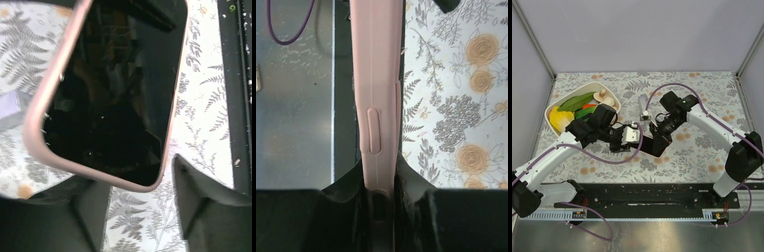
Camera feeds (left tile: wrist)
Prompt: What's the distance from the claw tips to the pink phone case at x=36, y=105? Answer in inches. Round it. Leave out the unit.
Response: 4

